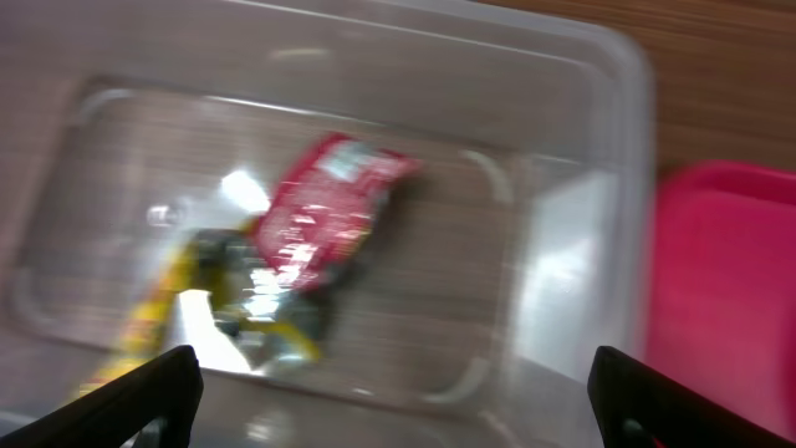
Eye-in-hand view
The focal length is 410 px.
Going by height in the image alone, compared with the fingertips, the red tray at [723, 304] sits higher.
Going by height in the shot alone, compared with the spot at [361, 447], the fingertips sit higher.
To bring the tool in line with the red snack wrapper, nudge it left.
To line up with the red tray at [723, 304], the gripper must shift right.
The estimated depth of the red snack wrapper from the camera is 206 millimeters.
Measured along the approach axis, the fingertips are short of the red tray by 115 millimeters.
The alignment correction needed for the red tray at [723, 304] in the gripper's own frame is 186 millimeters to the right and 69 millimeters down.
